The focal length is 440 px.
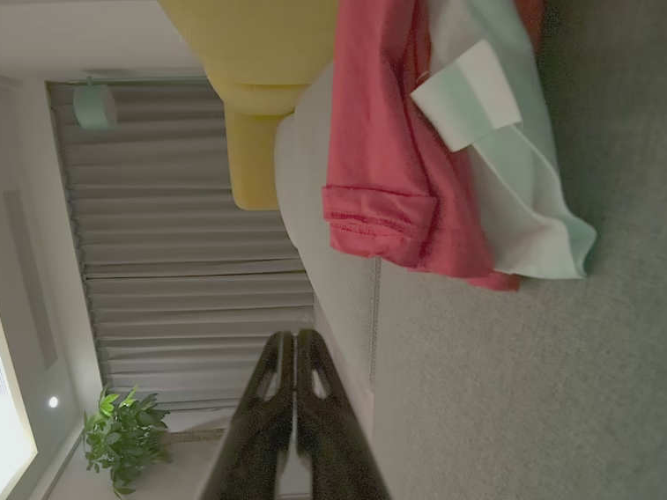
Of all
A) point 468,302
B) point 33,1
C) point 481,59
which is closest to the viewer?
point 481,59

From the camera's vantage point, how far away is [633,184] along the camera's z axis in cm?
13.6

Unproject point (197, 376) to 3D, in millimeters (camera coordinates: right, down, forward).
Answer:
(-1298, 1206, 3961)

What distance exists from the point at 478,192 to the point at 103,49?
9.013 feet

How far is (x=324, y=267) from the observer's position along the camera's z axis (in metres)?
0.820

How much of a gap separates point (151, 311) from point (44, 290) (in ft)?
2.923

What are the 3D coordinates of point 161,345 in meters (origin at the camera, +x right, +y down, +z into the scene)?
(-1.597, 0.881, 3.848)

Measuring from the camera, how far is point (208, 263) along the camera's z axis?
3761 millimetres

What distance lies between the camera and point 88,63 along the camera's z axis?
2687mm

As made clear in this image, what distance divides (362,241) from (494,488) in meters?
0.131

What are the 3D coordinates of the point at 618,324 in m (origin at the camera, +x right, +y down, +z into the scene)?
(0.087, 0.023, 0.139)

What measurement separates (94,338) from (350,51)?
421.4 cm

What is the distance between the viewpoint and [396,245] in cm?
18.2

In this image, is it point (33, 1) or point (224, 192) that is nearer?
point (33, 1)

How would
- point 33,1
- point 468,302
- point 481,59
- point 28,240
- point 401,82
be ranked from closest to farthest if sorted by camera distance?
point 481,59 → point 401,82 → point 468,302 → point 33,1 → point 28,240

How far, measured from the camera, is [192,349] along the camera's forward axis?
12.803 feet

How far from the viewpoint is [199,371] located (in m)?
3.953

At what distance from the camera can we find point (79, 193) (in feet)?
11.431

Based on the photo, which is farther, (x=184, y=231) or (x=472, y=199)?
(x=184, y=231)

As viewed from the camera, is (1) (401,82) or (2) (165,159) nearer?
(1) (401,82)

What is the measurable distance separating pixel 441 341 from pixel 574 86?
14.0 centimetres

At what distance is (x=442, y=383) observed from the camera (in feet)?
0.818

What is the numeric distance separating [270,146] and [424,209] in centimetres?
277.5
